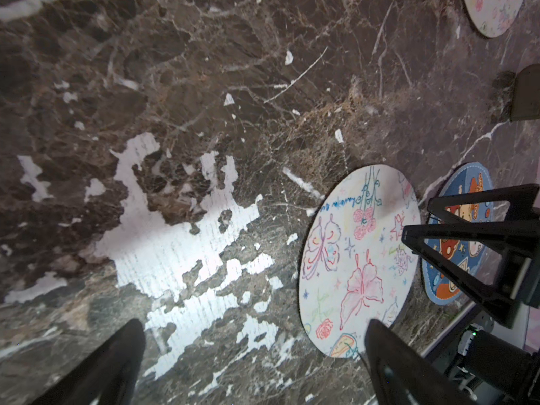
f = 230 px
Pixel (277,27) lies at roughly 14.6 centimetres from the camera.
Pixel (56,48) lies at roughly 9.4 centimetres from the camera.
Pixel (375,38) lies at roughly 19.1 centimetres from the camera.
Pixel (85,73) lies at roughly 10.1 centimetres from the camera.
